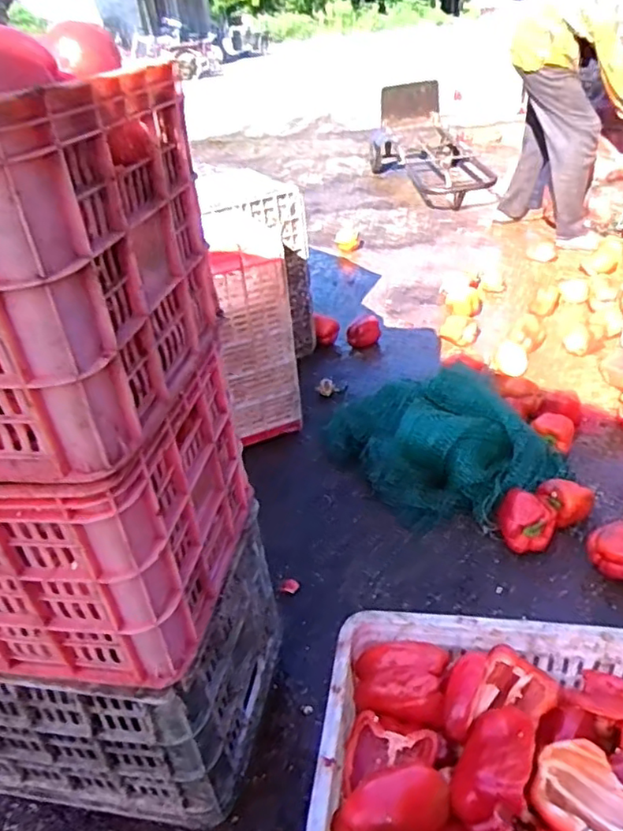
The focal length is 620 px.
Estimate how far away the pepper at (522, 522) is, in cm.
117.0
